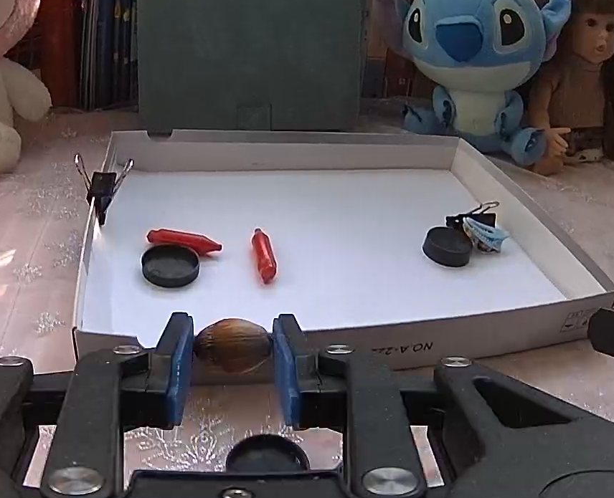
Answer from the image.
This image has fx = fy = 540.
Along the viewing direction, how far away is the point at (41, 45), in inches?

Its depth is about 17.5 inches.

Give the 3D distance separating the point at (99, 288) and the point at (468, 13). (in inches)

It's about 15.4 inches.

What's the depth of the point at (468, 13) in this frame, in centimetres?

Depth: 44.2 centimetres.

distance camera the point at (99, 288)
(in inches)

It's about 10.4 inches away.

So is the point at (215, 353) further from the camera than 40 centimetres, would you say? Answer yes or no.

no

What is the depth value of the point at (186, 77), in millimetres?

Roughly 458 millimetres.

